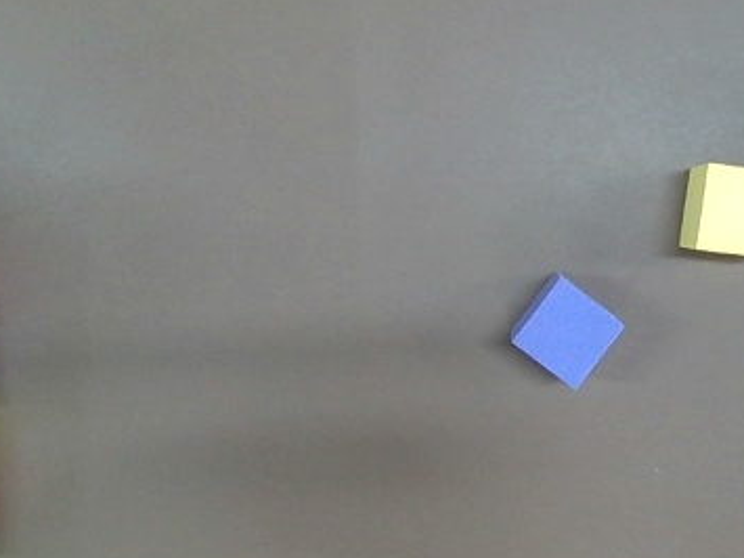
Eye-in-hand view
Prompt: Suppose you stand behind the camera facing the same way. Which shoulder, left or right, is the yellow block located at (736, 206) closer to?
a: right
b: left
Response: a

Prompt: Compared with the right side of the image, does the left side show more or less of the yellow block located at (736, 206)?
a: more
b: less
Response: b

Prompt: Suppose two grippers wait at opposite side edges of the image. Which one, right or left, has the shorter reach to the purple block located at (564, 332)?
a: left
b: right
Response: b

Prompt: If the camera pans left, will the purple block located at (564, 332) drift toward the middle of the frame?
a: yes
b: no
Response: b

